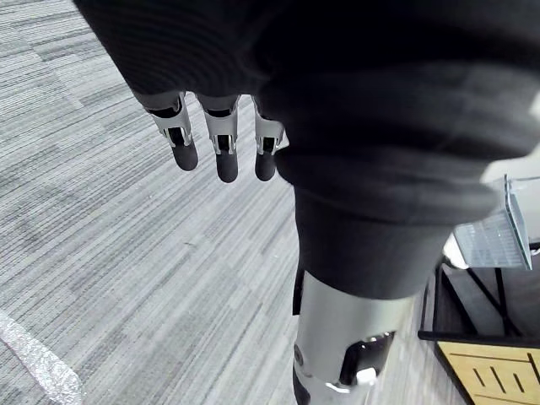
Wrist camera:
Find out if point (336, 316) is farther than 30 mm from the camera yep
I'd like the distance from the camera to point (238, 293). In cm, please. 70.9 cm
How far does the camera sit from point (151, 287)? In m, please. 0.573 m
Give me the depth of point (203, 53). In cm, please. 6.9 cm
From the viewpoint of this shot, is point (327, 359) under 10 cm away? yep
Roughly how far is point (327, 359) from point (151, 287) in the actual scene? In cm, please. 59.6 cm
